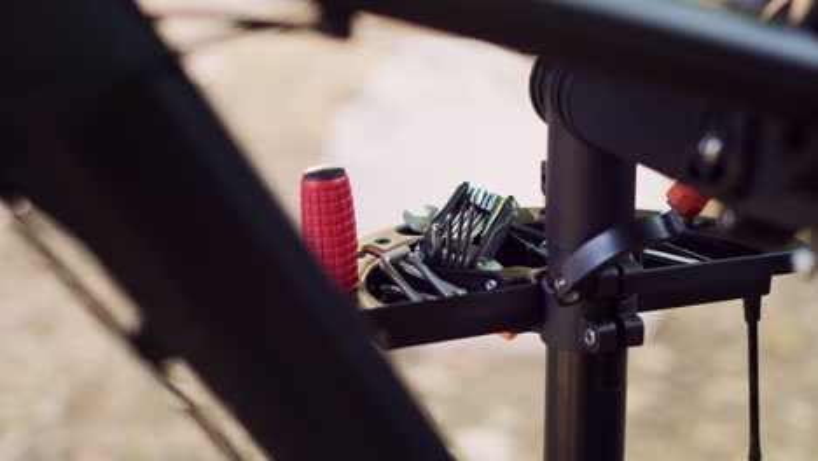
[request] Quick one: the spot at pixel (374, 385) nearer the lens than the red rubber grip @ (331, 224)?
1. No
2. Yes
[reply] 2
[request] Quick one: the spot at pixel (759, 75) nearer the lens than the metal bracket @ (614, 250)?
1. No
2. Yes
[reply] 2
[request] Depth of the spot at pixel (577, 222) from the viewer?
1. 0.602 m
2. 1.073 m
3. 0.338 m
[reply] 2
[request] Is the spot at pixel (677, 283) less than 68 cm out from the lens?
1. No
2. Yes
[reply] 1
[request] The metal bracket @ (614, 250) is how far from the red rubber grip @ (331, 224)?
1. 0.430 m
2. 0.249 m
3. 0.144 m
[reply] 2
